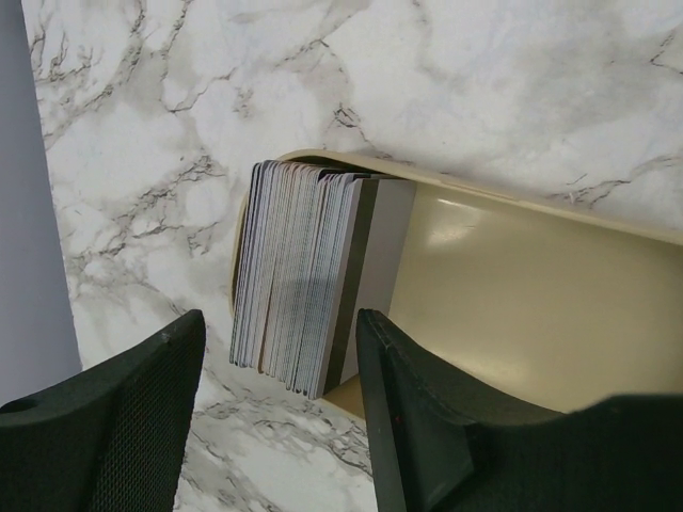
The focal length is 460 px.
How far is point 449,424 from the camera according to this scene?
0.063m

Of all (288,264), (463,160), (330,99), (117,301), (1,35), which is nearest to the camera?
(288,264)

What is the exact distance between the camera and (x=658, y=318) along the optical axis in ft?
0.560

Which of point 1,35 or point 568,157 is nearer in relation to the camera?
point 568,157

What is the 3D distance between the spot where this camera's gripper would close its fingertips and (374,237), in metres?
0.053

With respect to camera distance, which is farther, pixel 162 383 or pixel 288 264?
pixel 288 264

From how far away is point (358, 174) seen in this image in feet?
0.540

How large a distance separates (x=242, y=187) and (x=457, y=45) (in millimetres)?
126

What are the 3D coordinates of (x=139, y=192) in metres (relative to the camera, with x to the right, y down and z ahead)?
(-0.131, -0.041, 0.288)

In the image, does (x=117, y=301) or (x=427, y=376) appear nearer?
(x=427, y=376)

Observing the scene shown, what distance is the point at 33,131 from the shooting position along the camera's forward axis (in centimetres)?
35.8

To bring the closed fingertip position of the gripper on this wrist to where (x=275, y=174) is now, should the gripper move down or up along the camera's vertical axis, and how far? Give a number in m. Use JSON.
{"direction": "up", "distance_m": 0.050}

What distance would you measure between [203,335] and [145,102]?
0.639 feet

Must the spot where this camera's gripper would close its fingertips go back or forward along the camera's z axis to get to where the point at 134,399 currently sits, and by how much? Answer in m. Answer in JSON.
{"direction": "back", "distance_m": 0.066}

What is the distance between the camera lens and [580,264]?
0.180m

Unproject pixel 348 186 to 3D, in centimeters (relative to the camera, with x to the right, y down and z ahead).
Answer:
(0.2, -2.4, 16.0)

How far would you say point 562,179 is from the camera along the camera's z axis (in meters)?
0.182

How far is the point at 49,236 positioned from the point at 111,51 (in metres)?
0.174

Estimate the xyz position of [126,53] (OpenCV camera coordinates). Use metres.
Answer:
(-0.133, -0.125, 0.276)

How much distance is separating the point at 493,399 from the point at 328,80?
0.178 metres

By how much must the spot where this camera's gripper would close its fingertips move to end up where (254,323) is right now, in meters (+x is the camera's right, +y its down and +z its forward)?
(-0.015, 0.007, 0.035)

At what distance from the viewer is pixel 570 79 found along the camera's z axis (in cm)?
17.6

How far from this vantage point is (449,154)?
7.82 inches

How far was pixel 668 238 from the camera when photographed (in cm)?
15.7

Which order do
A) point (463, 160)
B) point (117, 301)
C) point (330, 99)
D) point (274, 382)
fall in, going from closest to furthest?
1. point (463, 160)
2. point (330, 99)
3. point (274, 382)
4. point (117, 301)

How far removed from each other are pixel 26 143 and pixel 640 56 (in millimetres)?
405

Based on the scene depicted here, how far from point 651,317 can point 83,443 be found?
0.183 meters
